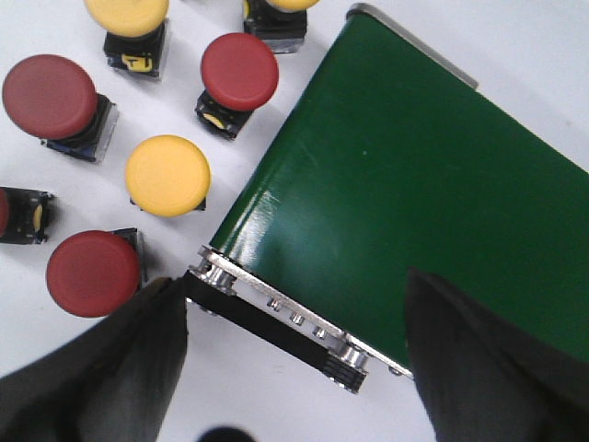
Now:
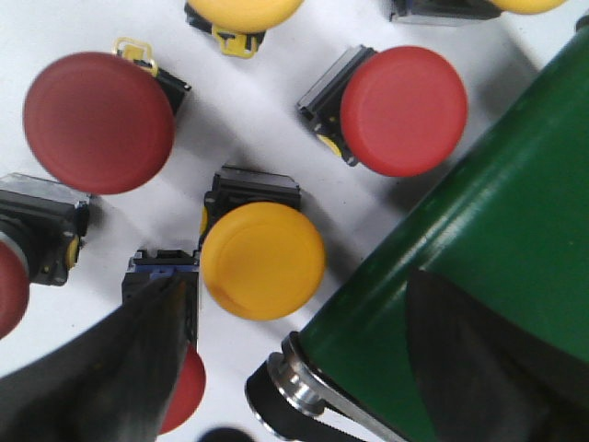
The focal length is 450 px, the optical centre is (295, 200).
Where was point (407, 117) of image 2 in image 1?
[240, 70]
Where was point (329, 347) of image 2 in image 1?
[226, 236]
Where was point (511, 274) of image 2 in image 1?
[339, 168]
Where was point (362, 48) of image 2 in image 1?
hidden
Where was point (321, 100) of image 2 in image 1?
[202, 93]
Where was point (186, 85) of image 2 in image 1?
[112, 103]
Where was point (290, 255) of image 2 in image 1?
[182, 164]
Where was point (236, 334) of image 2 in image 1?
hidden
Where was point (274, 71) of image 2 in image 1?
[176, 94]
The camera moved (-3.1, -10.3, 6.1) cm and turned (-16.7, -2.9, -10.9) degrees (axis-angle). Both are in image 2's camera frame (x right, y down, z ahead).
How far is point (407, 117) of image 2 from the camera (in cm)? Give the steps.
Same point in image 1: (240, 70)
Lens distortion: small
Without the rotation = (240, 70) rotated by (16.7, 2.9, 10.9) degrees = (300, -96)
Shift in y = -96 − 117 = -213 px
Pixels from centre = -96 − 200 = -296 px
Depth = (focal length × move down − pixels from centre × move ahead) ÷ shift = (450 × (-10.3) − (-296) × 6.1) ÷ (-213) = (-4635 − (-1805.6)) ÷ (-213) = -2829.4 ÷ (-213) = 13.3 cm
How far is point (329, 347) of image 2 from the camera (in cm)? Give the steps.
Same point in image 1: (226, 236)
Lens distortion: small
Without the rotation = (226, 236) rotated by (16.7, 2.9, 10.9) degrees = (255, 92)
Shift in y = 92 − 347 = -255 px
Pixels from centre = 92 − 200 = -108 px
Depth = (focal length × move down − pixels from centre × move ahead) ÷ shift = (450 × (-10.3) − (-108) × 6.1) ÷ (-255) = (-4635 − (-658.8)) ÷ (-255) = -3976.2 ÷ (-255) = 15.6 cm
